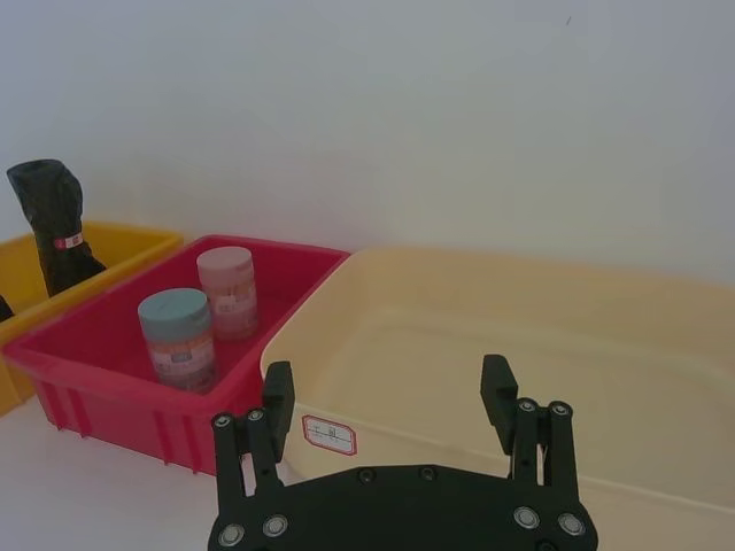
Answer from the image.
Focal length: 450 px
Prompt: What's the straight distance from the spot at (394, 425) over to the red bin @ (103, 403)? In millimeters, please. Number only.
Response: 203

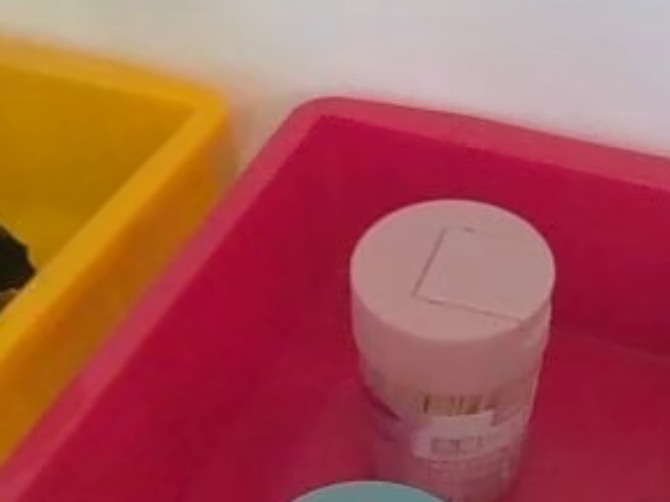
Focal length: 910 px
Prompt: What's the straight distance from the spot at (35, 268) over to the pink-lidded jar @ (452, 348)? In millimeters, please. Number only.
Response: 194

